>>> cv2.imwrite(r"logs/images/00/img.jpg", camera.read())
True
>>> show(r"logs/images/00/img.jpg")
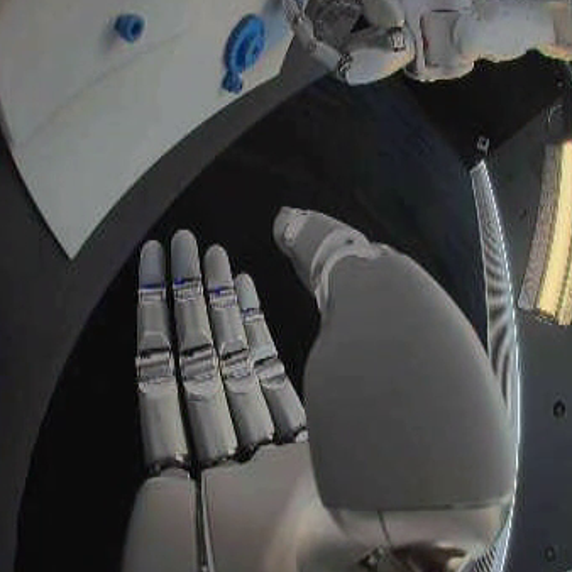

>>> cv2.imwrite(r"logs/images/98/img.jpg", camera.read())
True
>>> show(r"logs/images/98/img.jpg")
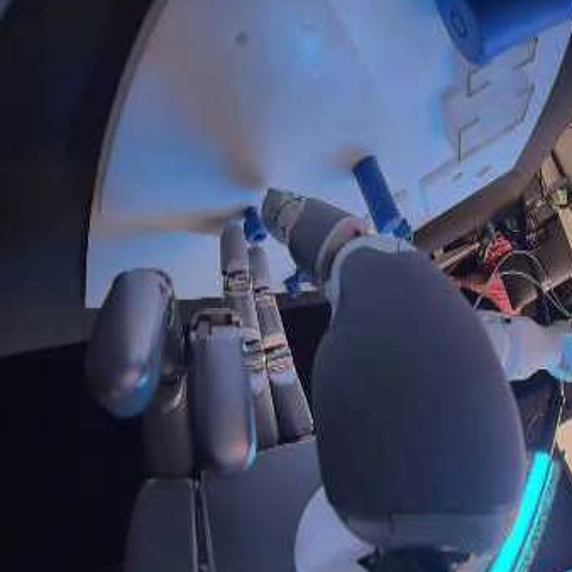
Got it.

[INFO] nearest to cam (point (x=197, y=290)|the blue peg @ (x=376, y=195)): blue peg @ (x=376, y=195)
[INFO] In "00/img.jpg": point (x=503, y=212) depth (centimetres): 172
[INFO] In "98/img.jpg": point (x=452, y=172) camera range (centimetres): 18
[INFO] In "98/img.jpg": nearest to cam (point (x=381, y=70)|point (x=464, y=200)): point (x=381, y=70)
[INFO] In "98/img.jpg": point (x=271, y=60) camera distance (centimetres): 7
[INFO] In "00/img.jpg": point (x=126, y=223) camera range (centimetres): 23
